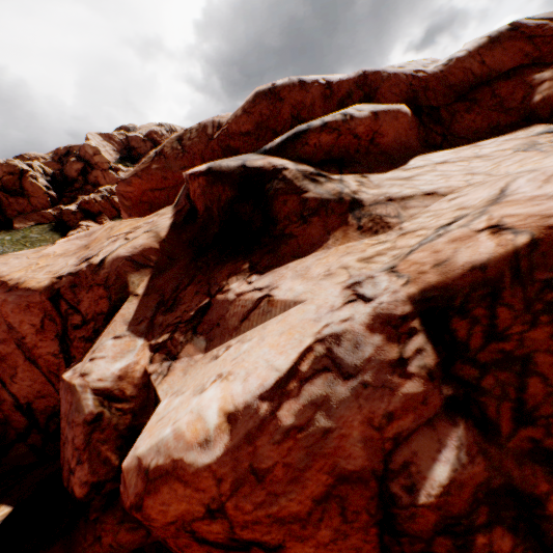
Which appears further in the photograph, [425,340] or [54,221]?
[54,221]

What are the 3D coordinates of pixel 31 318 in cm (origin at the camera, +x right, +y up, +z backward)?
(-1135, -194, -1502)

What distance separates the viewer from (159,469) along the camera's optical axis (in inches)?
237

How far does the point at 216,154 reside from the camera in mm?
20814

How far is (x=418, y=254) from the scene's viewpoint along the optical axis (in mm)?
7849

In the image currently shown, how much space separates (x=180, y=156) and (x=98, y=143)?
2609 inches

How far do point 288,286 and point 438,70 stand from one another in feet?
51.7

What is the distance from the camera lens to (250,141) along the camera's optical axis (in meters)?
19.7

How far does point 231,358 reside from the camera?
27.4ft

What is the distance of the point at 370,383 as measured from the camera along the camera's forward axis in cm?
585

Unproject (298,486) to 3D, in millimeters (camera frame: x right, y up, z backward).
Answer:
(368, -3605, -5573)

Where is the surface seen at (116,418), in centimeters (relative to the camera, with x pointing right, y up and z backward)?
(-479, -426, -965)

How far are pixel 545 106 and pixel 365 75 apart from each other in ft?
27.1

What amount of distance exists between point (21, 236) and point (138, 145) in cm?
3690

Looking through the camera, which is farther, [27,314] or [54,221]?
[54,221]

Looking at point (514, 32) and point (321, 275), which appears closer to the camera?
point (321, 275)

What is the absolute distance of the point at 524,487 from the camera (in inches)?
192

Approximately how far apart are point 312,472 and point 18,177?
73.4 m

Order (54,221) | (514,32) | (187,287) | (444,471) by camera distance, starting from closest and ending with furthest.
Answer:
(444,471) → (187,287) → (514,32) → (54,221)

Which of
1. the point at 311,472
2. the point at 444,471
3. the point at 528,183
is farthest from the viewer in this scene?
the point at 528,183

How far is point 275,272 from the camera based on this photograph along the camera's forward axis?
36.4 feet

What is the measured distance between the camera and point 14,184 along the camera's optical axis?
58.3 m

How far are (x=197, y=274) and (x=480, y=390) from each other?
34.4ft
